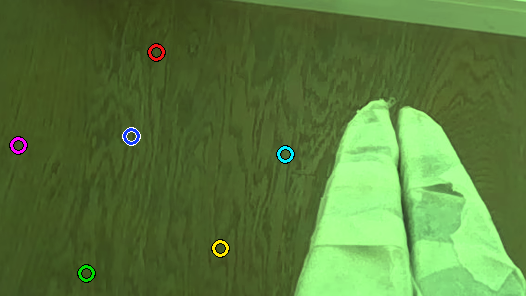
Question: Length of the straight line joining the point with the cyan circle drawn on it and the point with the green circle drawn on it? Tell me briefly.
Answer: My estimate is 0.274m.

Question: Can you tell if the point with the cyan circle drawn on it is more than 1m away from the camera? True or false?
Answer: False.

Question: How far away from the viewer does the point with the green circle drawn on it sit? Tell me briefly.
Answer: The depth is 0.731m.

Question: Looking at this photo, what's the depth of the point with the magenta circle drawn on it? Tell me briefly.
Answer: Looks like 0.788m.

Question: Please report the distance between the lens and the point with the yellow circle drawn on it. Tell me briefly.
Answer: Its depth is about 0.721m.

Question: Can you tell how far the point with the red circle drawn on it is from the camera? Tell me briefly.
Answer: I'd estimate 0.805m.

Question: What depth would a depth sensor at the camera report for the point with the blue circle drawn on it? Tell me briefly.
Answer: I'd estimate 0.775m.

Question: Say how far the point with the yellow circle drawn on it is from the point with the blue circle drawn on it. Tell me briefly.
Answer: 0.183m or so.

